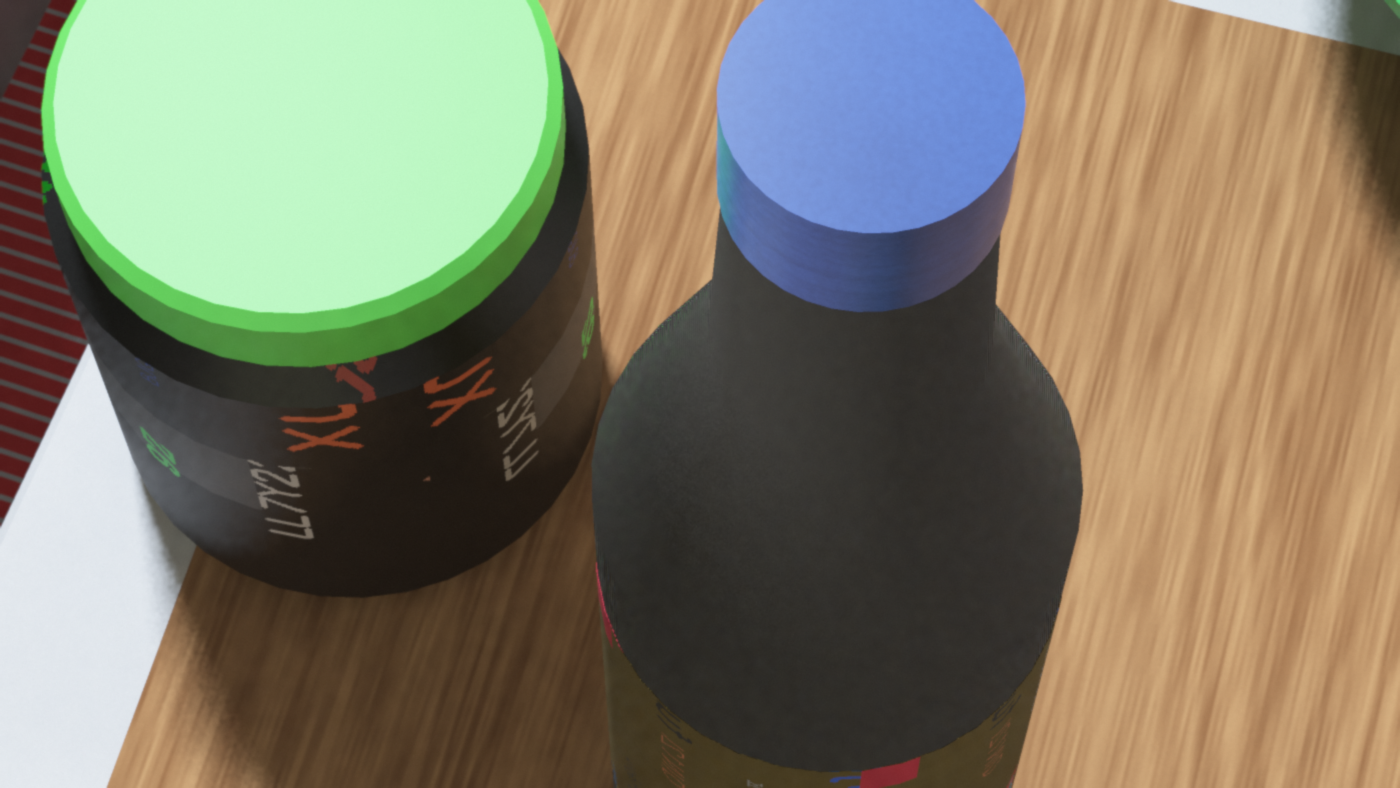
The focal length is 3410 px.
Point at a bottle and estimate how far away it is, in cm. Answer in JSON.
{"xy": [840, 432], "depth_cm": 36.6}
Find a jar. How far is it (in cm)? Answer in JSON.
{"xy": [331, 273], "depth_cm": 47.1}
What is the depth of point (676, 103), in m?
0.596
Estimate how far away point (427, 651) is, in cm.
55.4
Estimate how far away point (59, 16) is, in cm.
131.2
